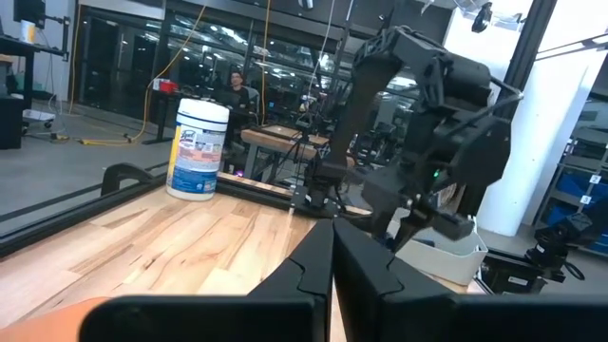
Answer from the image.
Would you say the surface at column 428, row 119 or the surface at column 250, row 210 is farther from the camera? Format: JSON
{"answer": "surface at column 250, row 210"}

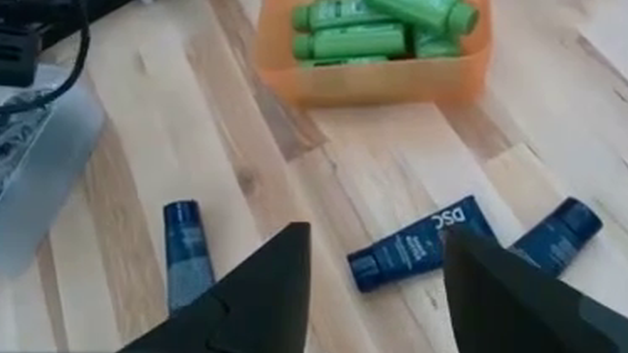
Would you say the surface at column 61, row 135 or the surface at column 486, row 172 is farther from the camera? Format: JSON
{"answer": "surface at column 61, row 135"}

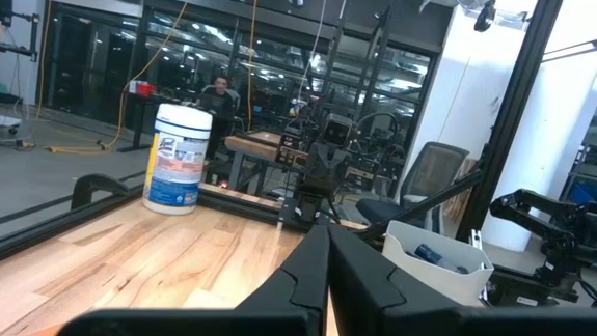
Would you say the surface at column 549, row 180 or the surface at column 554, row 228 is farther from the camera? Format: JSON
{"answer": "surface at column 549, row 180"}

